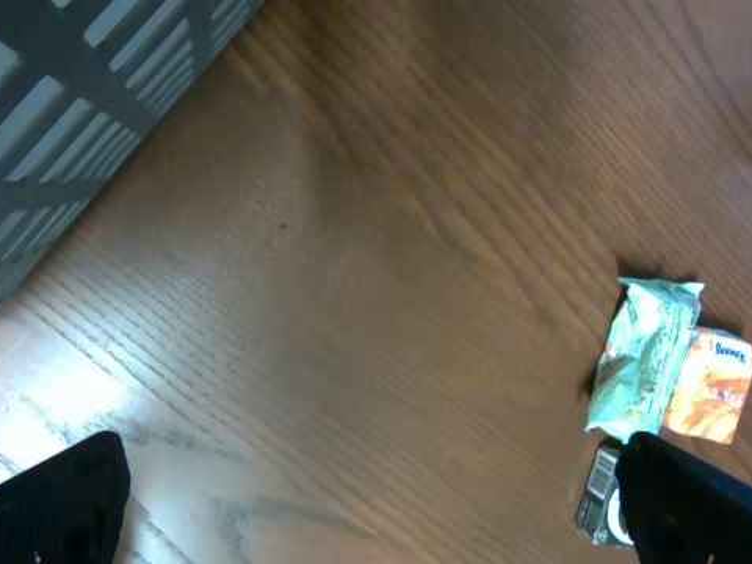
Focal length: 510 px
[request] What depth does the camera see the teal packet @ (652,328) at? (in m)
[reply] Looks like 0.330 metres.
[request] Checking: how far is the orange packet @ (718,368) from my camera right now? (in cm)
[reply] Roughly 34.8 centimetres.
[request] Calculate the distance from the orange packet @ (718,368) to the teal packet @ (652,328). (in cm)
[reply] Just about 6.6 centimetres.
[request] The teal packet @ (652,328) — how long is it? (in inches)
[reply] Roughly 4.3 inches at its longest.
